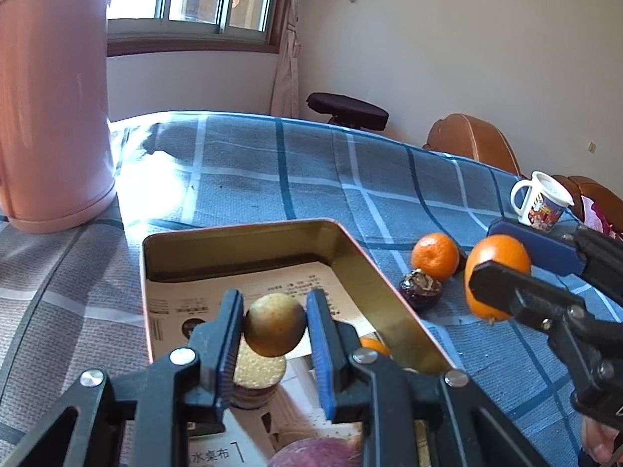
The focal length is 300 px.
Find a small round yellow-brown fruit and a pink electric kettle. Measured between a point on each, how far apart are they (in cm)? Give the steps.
Small round yellow-brown fruit: at (273, 328), depth ≈ 10.7 cm
Pink electric kettle: at (49, 167), depth ≈ 21.2 cm
Gap across the image ≈ 21.6 cm
Depth gap = 21.2 − 10.7 = 10.5 cm
Total distance = √(gap across the image² + depth gap²) = √(21.6² + 10.5²) = 24.0 cm
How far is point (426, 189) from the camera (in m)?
0.418
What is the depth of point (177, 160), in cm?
34.7
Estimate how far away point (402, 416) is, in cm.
5.4
